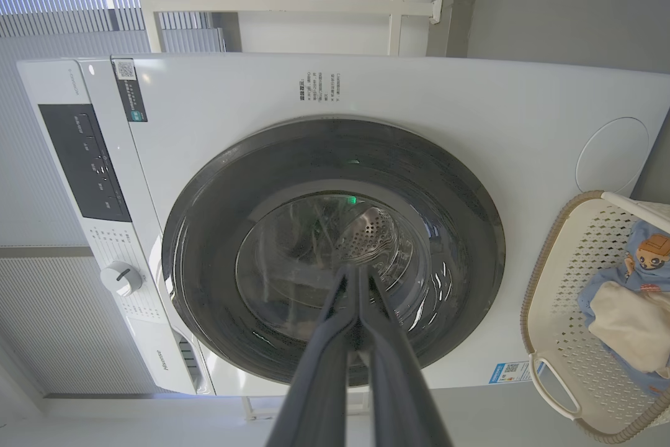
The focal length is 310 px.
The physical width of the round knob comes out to 51 mm.
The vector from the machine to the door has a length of 438 mm.
